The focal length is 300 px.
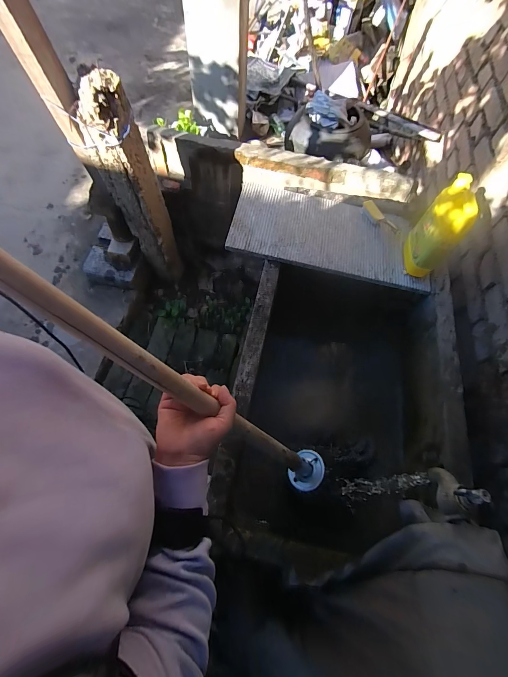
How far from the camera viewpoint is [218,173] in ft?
4.546

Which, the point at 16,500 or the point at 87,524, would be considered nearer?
the point at 16,500

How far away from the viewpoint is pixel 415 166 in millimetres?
1373

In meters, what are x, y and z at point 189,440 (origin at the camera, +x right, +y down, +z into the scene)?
(-0.078, 0.123, 0.361)

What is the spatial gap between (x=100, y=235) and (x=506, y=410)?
1734mm

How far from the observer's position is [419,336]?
35.20 inches

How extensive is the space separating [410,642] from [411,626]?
0.015m

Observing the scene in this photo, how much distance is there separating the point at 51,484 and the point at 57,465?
0.014m

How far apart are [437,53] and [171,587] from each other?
7.506ft

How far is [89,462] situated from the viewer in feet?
0.792

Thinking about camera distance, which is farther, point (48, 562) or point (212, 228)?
point (212, 228)

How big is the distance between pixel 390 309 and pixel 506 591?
0.760 m

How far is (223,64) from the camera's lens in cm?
153.7

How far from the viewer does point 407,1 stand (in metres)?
1.886

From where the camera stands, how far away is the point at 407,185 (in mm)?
1298

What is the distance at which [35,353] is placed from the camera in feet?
0.909

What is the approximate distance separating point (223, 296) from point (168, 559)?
1.444 metres

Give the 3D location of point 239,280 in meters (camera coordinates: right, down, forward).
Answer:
(-0.084, -0.329, 1.708)

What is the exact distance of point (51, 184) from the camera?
68.40 inches

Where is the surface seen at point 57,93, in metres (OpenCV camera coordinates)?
(-0.580, -0.724, 0.885)

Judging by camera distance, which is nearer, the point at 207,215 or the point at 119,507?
the point at 119,507

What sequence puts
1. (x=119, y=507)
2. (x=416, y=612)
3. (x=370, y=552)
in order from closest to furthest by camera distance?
(x=119, y=507), (x=416, y=612), (x=370, y=552)

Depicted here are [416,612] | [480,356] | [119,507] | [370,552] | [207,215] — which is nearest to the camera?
[119,507]
